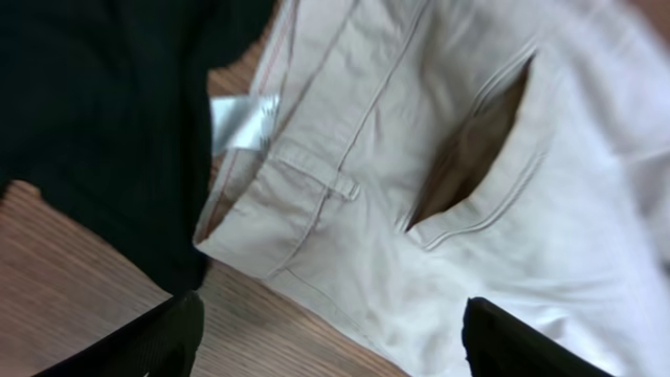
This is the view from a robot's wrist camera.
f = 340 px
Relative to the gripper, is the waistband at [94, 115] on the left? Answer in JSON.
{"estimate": true}
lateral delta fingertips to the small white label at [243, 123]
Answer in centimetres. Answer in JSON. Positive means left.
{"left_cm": 6}
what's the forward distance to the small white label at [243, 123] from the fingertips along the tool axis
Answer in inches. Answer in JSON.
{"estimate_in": 5}
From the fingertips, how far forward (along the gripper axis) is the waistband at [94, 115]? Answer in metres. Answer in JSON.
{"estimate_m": 0.11}
